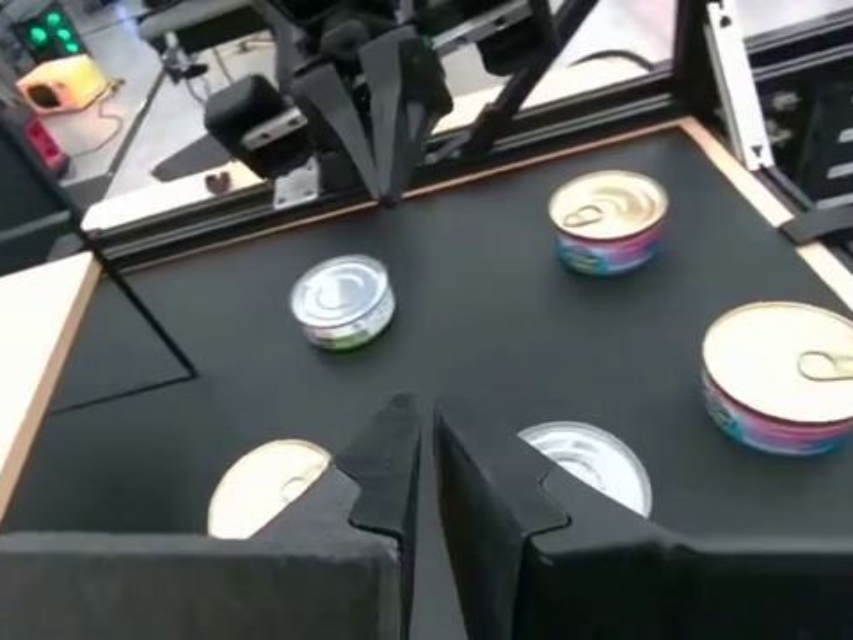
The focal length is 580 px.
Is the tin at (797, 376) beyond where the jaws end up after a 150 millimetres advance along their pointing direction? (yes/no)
Yes.
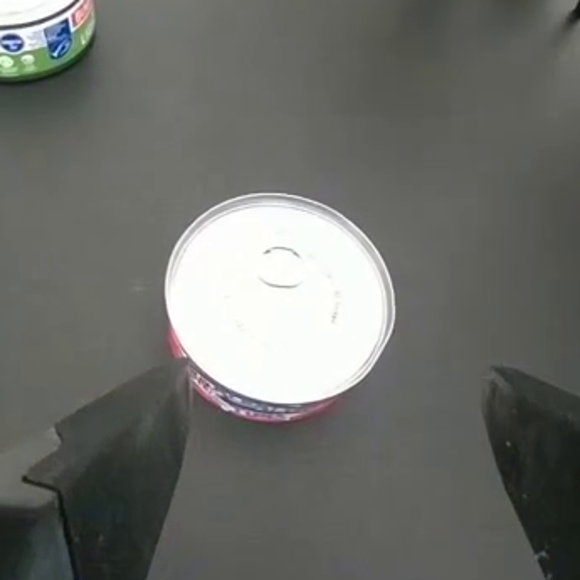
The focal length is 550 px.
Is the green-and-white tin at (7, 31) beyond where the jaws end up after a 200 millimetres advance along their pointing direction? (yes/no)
No.
